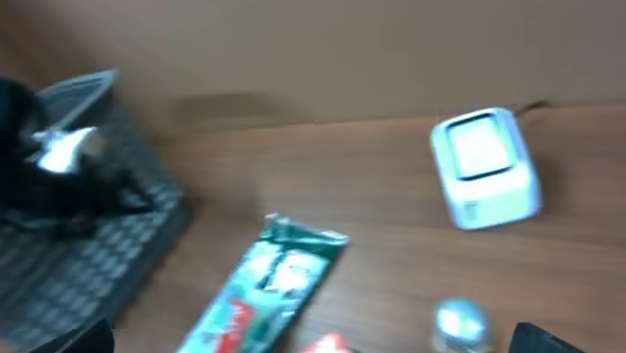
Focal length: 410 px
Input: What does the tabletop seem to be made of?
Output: It seems to be made of wood.
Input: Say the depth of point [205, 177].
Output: about 856 millimeters
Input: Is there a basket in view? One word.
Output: Yes
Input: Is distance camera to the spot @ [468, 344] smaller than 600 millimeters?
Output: yes
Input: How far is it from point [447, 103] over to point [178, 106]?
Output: about 623 millimeters
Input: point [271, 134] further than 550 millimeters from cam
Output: yes
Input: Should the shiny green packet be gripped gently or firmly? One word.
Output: Gently
